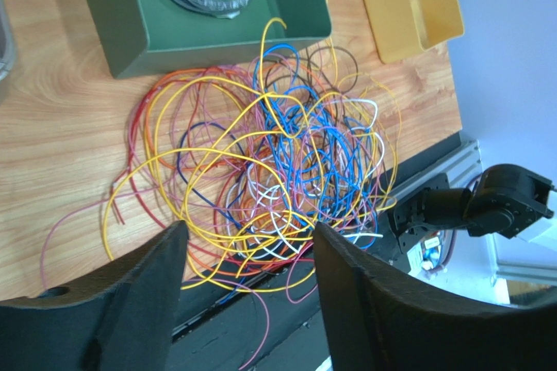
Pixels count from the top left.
To bring the green tray seen at (161, 39) to the yellow bin seen at (413, 23), is the motion to the right or to the left in the image?
right
If the green tray seen at (161, 39) is the reference, is the yellow bin seen at (413, 23) closer to the camera or farther away?
farther
